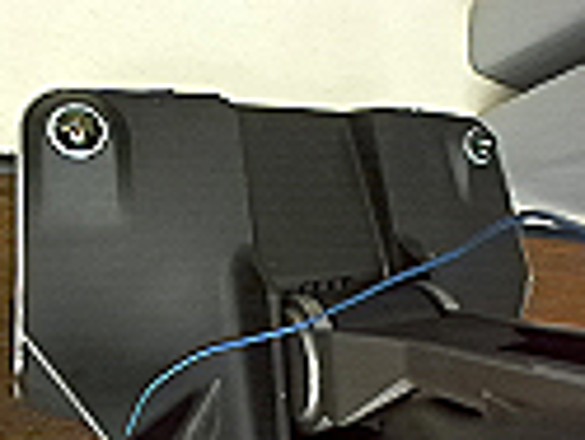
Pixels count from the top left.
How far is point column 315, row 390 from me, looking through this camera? About 36.6 cm
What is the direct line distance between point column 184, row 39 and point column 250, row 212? About 46.9 cm
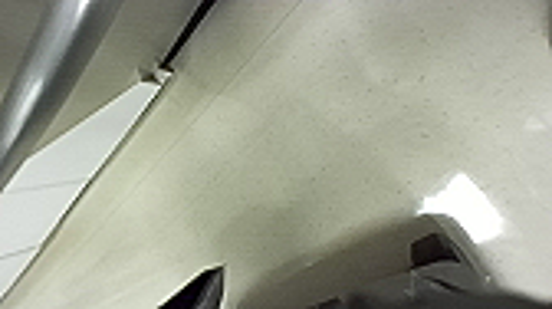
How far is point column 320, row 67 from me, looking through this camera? About 72.0 cm
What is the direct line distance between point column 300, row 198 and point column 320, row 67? About 33.4 cm
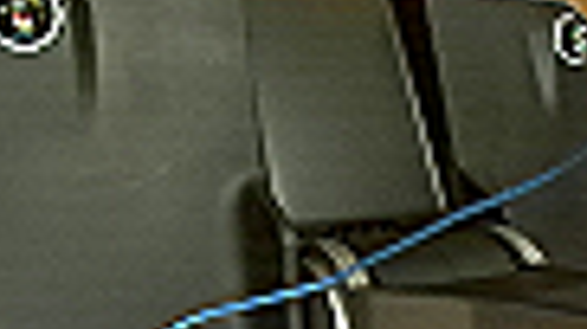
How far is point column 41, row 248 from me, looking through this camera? About 40.0 cm
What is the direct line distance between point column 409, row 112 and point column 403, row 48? About 7.0 cm
